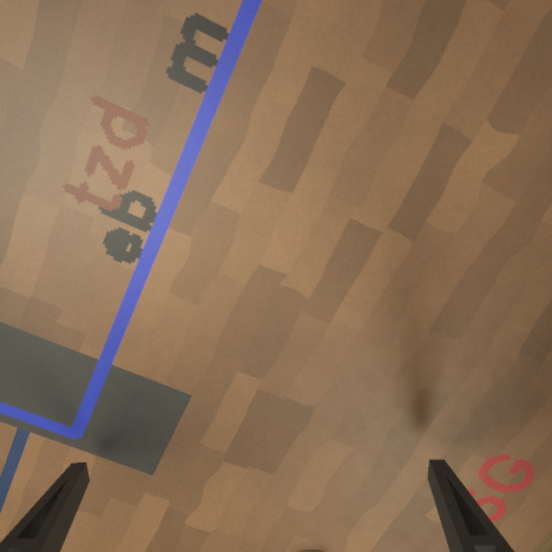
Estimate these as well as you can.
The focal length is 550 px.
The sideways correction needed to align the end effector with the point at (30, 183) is 53 mm left.
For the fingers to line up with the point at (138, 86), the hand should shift 25 mm left.
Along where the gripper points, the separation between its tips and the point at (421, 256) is 10 mm.
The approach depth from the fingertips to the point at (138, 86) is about 8 mm.
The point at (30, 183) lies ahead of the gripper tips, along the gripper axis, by 8 mm.
